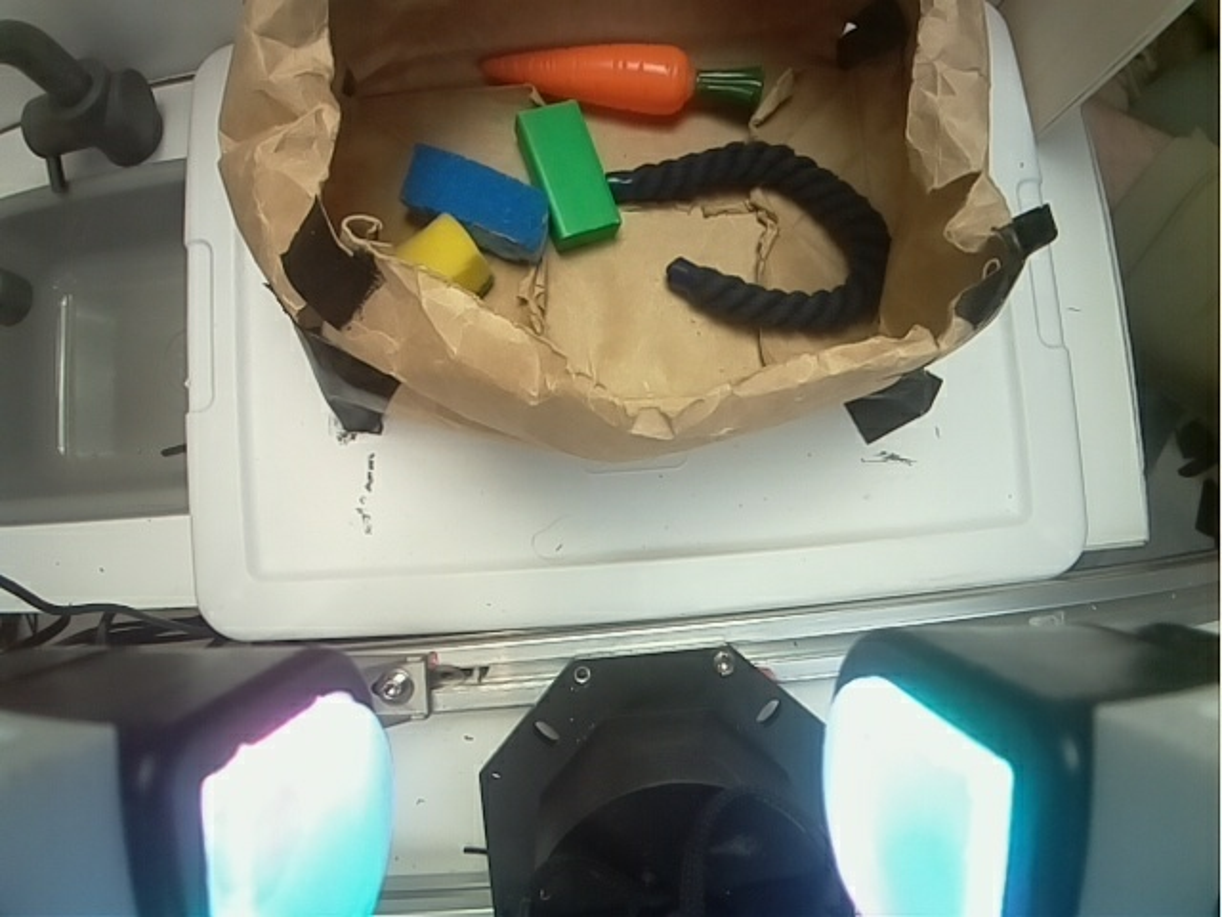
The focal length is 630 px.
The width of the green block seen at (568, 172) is 3.0 centimetres.
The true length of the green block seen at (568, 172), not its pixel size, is 6.7 centimetres.
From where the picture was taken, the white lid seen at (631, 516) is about 28.6 centimetres away.
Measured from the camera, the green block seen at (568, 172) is 28.0 centimetres away.
